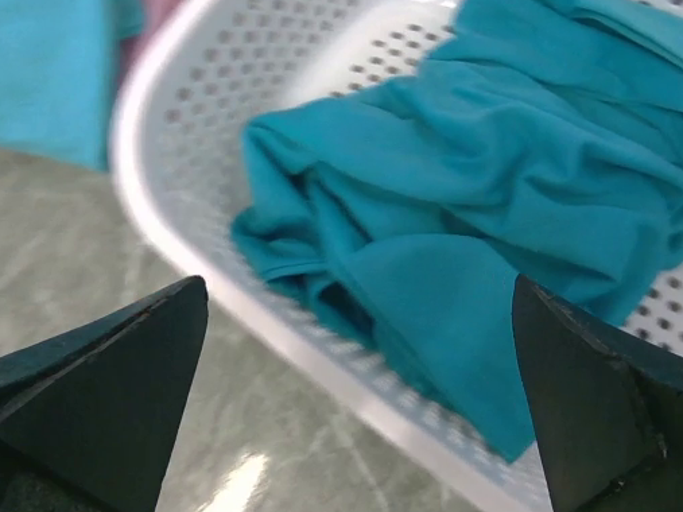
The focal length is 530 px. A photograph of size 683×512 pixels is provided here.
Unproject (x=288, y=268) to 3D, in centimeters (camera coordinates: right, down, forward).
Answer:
(-2.3, 0.6, 24.1)

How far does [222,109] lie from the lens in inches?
10.39

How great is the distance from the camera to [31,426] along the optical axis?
8.0cm

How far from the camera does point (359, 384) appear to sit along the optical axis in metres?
0.18

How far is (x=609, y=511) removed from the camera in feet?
0.28

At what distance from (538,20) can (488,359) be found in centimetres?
17.8

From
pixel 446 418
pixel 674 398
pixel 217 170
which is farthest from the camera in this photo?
pixel 217 170

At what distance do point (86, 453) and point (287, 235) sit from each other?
169 millimetres

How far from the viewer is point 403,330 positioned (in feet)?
0.73

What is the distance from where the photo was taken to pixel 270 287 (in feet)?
0.77

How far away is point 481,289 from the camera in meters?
0.23

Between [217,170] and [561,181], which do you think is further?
[217,170]

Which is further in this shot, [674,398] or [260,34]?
[260,34]

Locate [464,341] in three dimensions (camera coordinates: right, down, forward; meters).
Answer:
(0.052, 0.036, 0.222)

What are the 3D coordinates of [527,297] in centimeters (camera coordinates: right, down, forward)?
(4.8, 1.0, 13.3)

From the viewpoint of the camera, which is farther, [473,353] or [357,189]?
[357,189]

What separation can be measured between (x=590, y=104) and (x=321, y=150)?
13.7 centimetres

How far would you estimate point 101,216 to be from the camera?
1.032 feet

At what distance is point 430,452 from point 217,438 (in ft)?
0.46

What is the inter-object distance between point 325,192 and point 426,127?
0.06m

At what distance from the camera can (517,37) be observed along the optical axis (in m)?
0.27

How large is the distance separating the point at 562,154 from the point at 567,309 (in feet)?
0.41

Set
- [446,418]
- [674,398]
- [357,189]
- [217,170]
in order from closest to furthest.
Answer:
[674,398] < [446,418] < [357,189] < [217,170]
